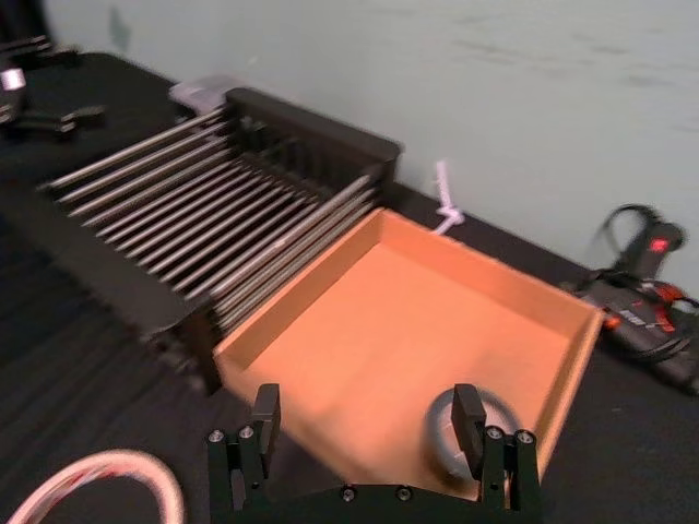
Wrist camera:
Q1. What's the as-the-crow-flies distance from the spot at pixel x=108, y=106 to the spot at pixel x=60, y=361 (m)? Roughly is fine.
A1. 0.45 metres

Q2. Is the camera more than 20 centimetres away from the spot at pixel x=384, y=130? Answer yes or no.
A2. yes

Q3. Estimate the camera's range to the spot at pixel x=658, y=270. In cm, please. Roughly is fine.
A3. 33 centimetres

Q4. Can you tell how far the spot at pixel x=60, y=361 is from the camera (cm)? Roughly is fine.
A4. 32 centimetres

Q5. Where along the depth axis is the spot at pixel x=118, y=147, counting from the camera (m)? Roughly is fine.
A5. 0.53 metres

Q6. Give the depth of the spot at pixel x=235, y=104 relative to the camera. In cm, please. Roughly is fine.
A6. 44 centimetres

